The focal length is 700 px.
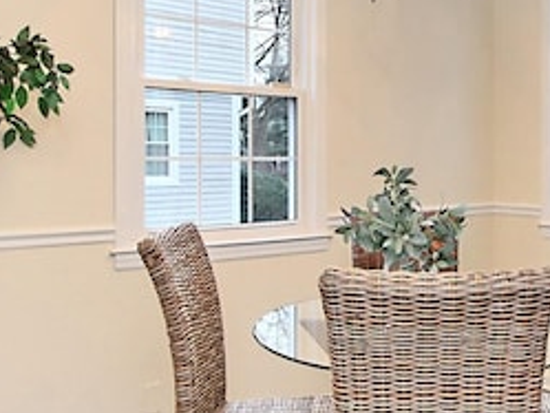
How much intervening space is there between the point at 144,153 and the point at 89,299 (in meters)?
0.63

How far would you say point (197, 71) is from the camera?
3.24 m

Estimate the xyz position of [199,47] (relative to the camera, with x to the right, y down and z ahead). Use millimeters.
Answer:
(-320, -719, 3245)

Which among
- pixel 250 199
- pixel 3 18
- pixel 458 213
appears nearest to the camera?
pixel 458 213

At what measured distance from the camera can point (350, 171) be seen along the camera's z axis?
11.5ft

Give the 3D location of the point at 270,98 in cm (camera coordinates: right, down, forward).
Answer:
(-1, -52, 340)

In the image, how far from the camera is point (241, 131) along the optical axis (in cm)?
336

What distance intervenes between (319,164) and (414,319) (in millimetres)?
2133

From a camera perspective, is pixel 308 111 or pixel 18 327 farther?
pixel 308 111

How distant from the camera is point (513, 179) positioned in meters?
3.94

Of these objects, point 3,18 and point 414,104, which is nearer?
point 3,18

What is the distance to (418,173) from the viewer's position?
12.3 ft

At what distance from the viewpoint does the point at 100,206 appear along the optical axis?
2.97 metres

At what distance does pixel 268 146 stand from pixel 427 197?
0.97 metres

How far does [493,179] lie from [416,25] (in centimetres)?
105

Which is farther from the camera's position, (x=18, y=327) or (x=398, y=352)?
(x=18, y=327)

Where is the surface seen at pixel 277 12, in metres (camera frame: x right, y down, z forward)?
(0.02, -0.94, 3.41)

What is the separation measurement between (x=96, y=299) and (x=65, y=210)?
378 mm

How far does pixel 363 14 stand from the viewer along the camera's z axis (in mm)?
3501

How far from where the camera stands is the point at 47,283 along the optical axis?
2.89m

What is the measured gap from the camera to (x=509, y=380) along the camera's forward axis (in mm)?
1357

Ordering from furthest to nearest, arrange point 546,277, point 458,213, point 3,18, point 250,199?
point 250,199 > point 3,18 > point 458,213 > point 546,277

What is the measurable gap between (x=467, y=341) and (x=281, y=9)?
8.00ft
